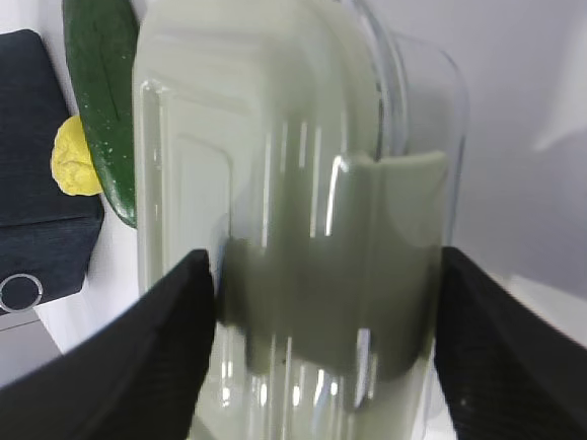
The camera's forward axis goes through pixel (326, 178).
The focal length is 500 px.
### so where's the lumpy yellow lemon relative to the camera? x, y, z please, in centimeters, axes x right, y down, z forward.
(-15.8, -0.5, 31.2)

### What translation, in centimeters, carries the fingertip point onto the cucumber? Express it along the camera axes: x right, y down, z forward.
(-12.5, -11.2, 15.8)

